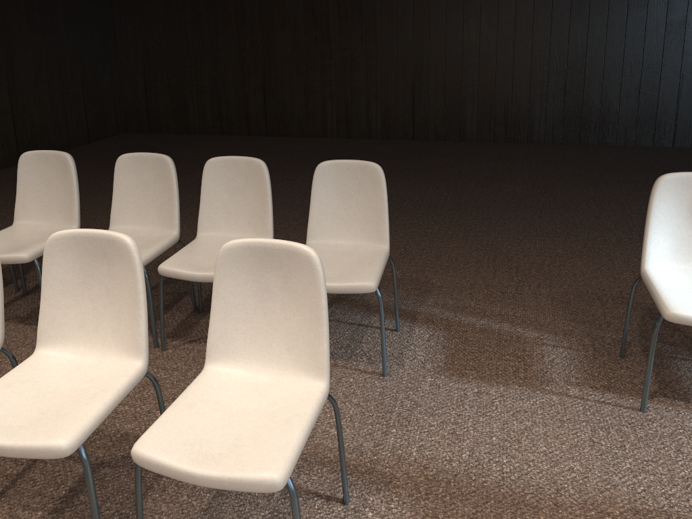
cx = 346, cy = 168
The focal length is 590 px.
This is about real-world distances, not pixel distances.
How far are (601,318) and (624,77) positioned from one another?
492 centimetres

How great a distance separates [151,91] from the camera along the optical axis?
29.3 feet

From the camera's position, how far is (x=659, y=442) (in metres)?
2.24

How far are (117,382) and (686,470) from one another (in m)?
1.99

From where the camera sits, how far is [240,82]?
852 centimetres

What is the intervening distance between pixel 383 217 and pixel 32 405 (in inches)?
66.6

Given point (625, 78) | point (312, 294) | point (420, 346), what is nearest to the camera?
point (312, 294)

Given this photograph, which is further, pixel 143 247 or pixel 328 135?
pixel 328 135

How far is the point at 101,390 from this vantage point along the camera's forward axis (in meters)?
1.85

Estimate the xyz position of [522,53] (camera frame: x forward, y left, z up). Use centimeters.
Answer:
(747, -222, 145)

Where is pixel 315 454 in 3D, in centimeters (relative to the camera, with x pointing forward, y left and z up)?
(223, 12, -108)

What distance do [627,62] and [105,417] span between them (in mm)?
7101

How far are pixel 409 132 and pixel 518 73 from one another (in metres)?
1.60

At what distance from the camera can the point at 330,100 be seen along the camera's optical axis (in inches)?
325

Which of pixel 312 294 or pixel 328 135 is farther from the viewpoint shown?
pixel 328 135

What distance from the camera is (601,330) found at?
3062 mm

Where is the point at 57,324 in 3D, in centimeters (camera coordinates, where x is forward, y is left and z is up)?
(209, 102, -55)

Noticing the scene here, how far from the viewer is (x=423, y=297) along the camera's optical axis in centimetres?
347

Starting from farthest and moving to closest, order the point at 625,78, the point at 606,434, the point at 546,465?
the point at 625,78
the point at 606,434
the point at 546,465

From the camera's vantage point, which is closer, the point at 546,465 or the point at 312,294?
the point at 312,294

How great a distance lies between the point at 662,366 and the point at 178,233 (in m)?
2.50

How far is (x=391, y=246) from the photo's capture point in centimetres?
427

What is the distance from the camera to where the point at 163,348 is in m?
2.96
